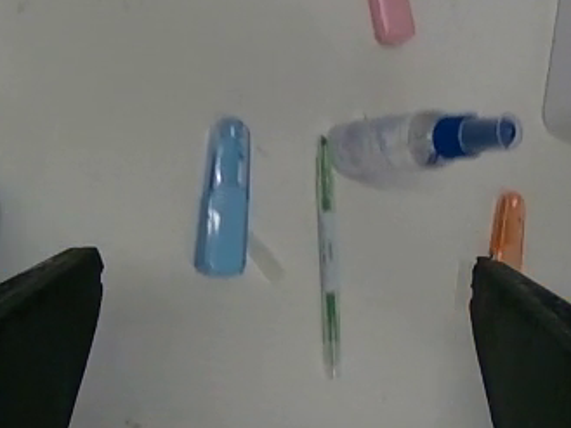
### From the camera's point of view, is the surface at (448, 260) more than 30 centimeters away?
yes

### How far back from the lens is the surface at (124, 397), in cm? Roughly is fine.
Depth: 35 centimeters.

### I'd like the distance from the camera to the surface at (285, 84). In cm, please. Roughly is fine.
Its depth is about 39 centimeters.

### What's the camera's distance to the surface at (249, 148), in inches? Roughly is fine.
Roughly 15 inches from the viewpoint.

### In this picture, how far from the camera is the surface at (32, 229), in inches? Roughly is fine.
Roughly 13 inches from the viewpoint.

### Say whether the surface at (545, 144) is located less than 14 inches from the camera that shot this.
no

